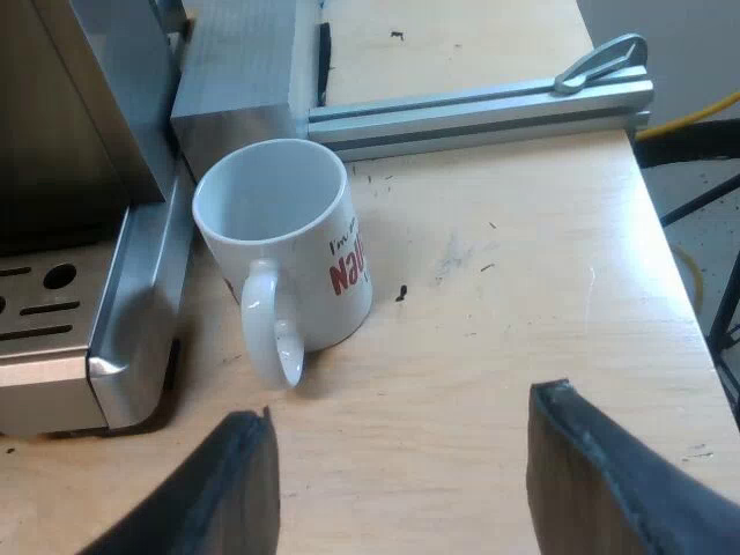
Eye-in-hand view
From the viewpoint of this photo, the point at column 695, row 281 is 53 inches away.
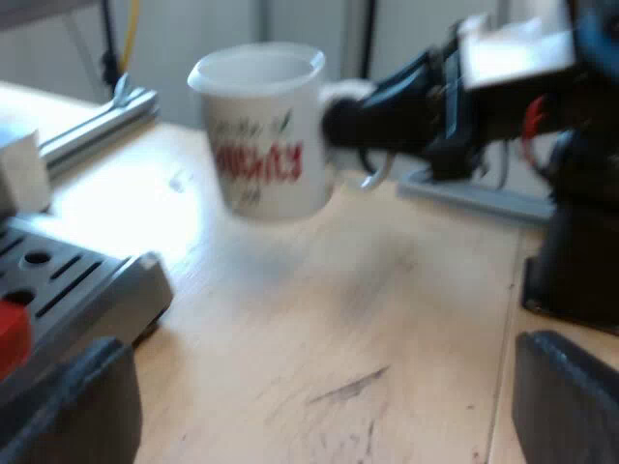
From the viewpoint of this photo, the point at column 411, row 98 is 13 inches away.
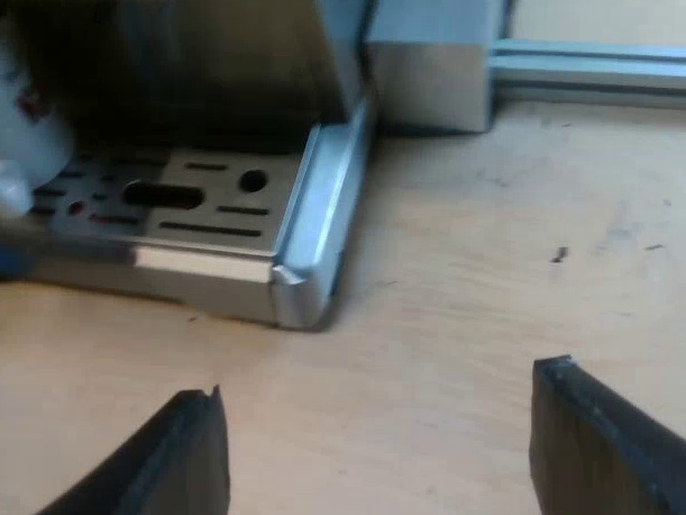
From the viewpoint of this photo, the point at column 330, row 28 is 16 inches away.
